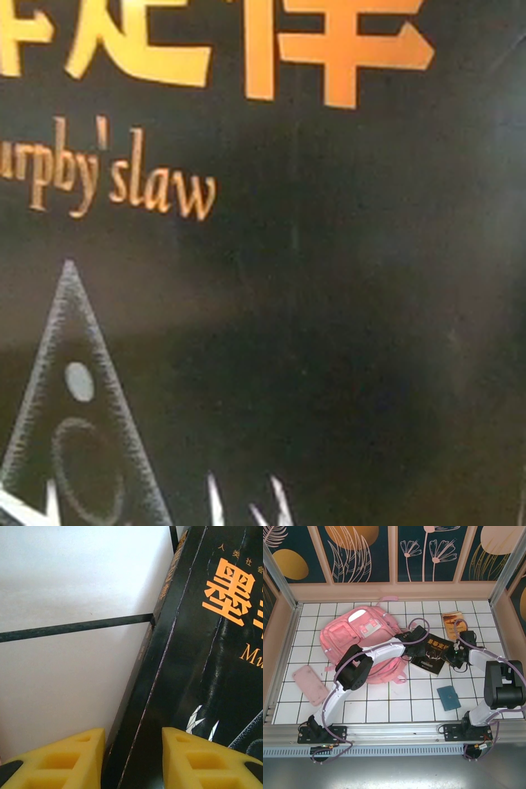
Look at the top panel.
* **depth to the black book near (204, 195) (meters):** 0.11
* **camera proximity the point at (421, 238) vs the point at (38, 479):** point at (421, 238)
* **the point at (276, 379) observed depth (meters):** 0.10
